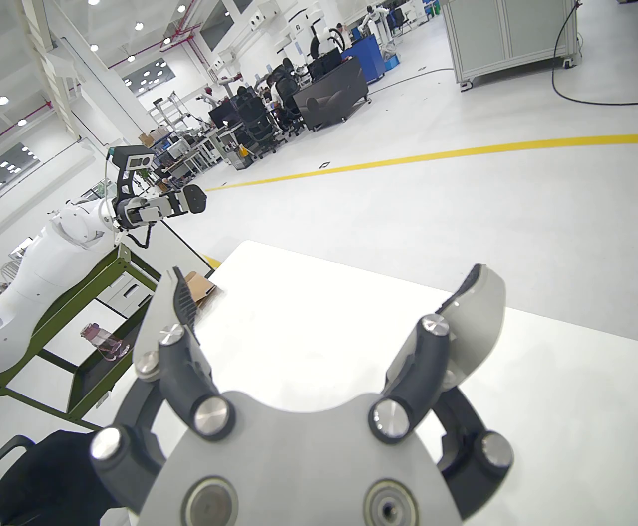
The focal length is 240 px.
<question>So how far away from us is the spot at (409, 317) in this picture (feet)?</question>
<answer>1.2 feet</answer>
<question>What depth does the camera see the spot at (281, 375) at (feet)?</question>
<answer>1.3 feet</answer>
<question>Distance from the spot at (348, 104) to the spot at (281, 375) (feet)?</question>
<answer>11.8 feet</answer>
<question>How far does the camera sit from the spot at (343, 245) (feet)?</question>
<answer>5.2 feet</answer>
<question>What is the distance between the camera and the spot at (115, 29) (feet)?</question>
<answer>13.2 feet</answer>
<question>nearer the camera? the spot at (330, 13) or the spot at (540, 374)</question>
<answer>the spot at (540, 374)</answer>
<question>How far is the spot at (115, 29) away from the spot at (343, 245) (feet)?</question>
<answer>20.5 feet</answer>
